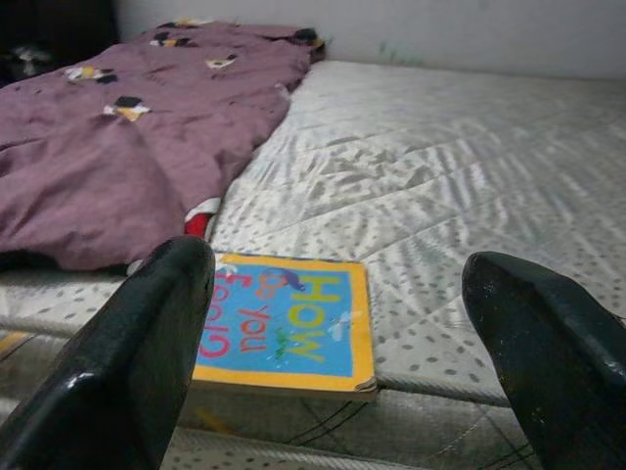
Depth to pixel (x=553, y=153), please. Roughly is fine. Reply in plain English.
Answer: The depth of pixel (x=553, y=153) is 74 centimeters.
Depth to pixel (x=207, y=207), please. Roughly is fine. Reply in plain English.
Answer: The depth of pixel (x=207, y=207) is 47 centimeters.
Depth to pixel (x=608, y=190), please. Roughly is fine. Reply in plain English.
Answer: The depth of pixel (x=608, y=190) is 62 centimeters.
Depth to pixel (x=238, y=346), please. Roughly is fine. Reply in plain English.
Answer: The depth of pixel (x=238, y=346) is 31 centimeters.
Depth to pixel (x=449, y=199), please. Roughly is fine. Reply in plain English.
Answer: The depth of pixel (x=449, y=199) is 56 centimeters.
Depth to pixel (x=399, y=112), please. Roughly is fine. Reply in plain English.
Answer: The depth of pixel (x=399, y=112) is 90 centimeters.
